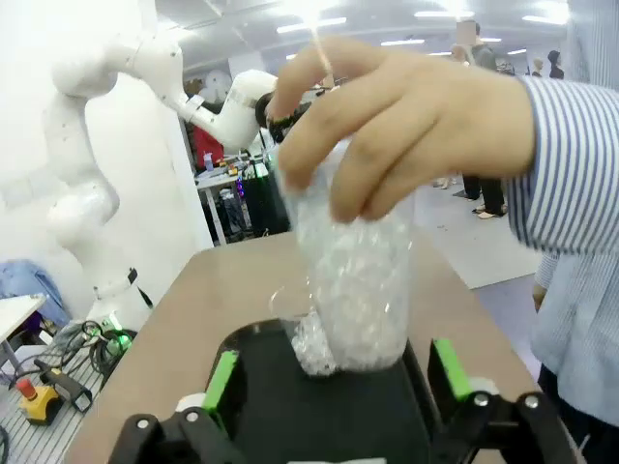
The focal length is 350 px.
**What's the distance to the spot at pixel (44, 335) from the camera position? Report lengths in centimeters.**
That's 132 centimeters.

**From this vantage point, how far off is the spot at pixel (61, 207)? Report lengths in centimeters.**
The spot at pixel (61, 207) sits about 62 centimeters away.

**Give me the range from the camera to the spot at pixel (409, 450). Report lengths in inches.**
Depth: 11 inches.

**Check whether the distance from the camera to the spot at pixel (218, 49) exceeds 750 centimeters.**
no

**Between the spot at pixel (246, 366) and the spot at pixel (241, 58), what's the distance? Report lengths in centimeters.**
Estimated: 571 centimeters.

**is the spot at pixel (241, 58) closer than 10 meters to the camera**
yes

